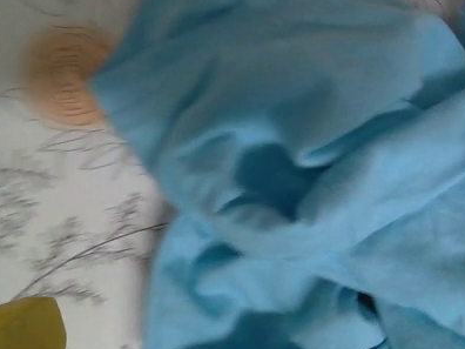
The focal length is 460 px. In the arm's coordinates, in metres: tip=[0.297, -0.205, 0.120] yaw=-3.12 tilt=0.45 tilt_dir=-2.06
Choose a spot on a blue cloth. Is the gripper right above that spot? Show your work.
Blue cloth: pixel (373, 169)
Where the gripper would land: (247, 248)
Error right in the picture ≈ 0.043 m
Error up in the picture ≈ 0.023 m
Picture right, in the arm's axes = (cos(yaw), sin(yaw)) = (cos(-3.12), sin(-3.12)) = (-1.000, -0.022)
Picture up, in the arm's axes = (-sin(yaw), cos(yaw)) = (0.022, -1.000)
Move = error right · picture right + error up · picture up = 0.043 · (-1.000, -0.022) + 0.023 · (0.022, -1.000) = (-0.042, -0.024) m
Target = tip + move = (0.297, -0.205) + (-0.042, -0.024) = (0.255, -0.229) m
Distance to move = √((-0.042)² + (-0.024)²) = 0.048 m
Lined up (within 0.02 m)? 0.048 ≥ 0.02, so no
